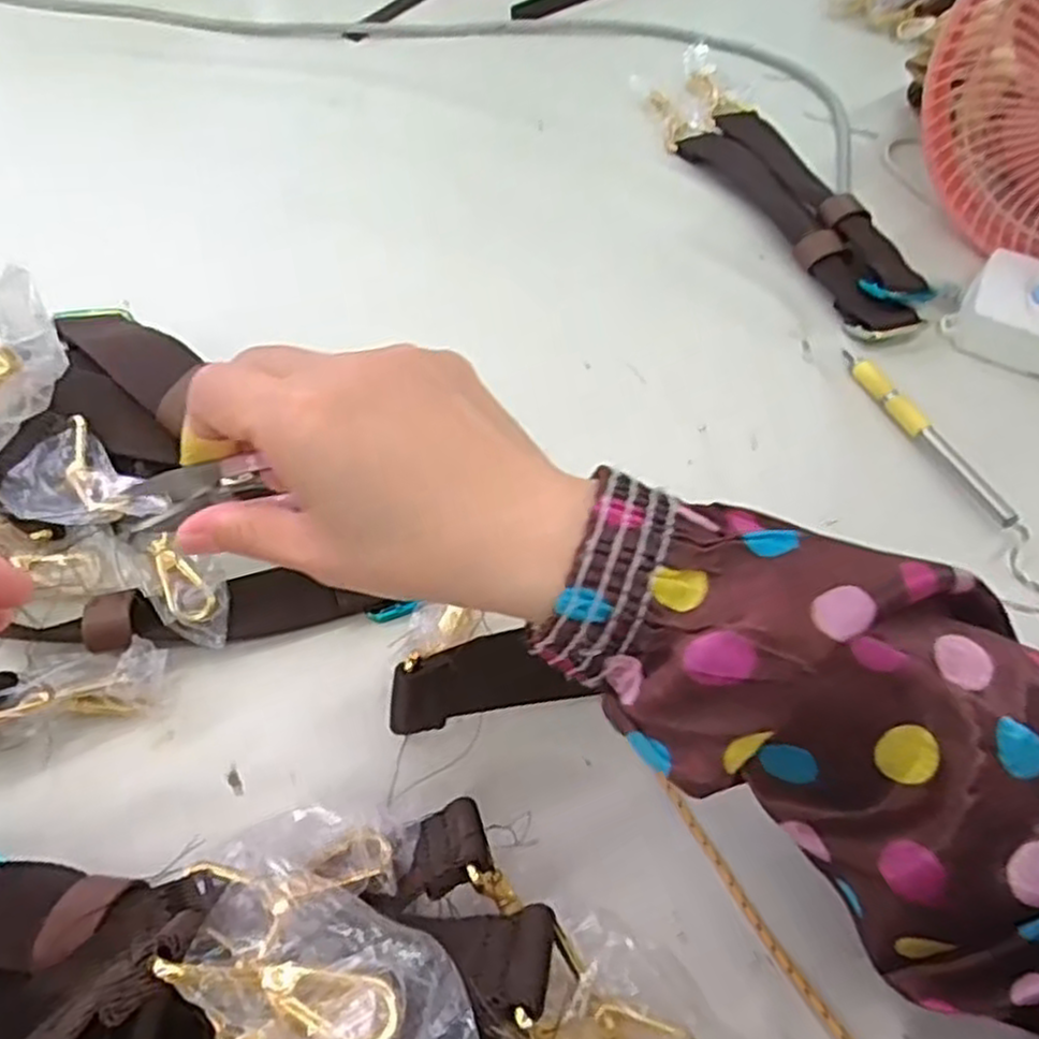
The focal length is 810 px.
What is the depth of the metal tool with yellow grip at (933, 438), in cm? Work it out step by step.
Edge pixels: (844, 350), (1013, 528)
Actual span ≈ 13.3 cm
Span in the image = √((1013 - 844)² + (528 - 350)²) = 245 px
Distance from the camera = focal length · actual span / span in the image = 810 · 13.3 / 245 = 44.0 cm
